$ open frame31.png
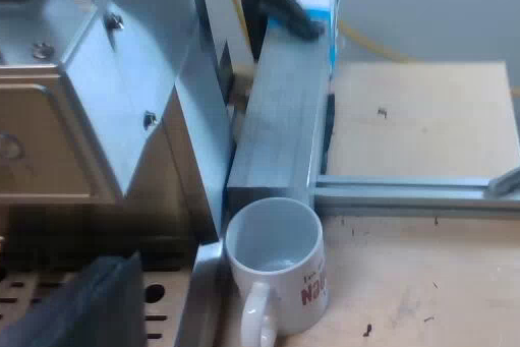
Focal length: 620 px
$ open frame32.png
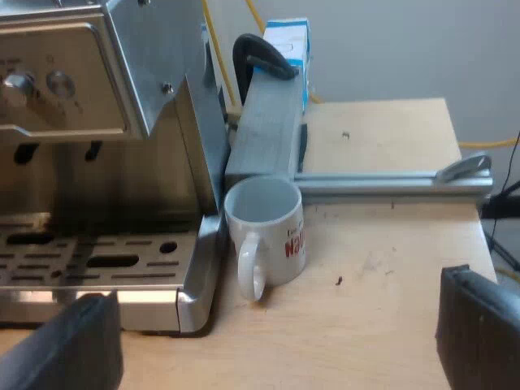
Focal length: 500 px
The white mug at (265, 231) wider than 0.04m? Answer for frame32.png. Yes.
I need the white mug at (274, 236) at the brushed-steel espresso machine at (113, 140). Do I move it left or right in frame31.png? left
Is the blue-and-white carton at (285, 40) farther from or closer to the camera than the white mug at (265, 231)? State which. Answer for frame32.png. farther
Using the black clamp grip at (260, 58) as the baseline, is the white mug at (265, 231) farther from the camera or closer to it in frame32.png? closer
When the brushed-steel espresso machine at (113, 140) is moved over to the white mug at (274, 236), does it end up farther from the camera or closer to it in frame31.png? farther
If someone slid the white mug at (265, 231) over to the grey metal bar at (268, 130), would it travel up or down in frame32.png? up
